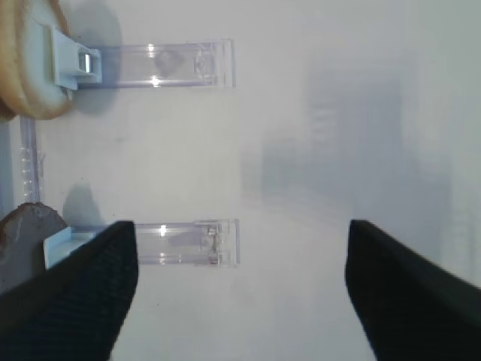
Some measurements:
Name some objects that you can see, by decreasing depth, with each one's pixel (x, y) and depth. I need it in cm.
clear plastic rail: [212, 242], 31.4 cm
clear plastic rail: [209, 64], 30.0 cm
white plastic clip: [59, 246], 27.9 cm
white plastic clip: [74, 63], 26.4 cm
brown toy patty: [23, 232], 24.7 cm
toy bread slice: [28, 88], 22.9 cm

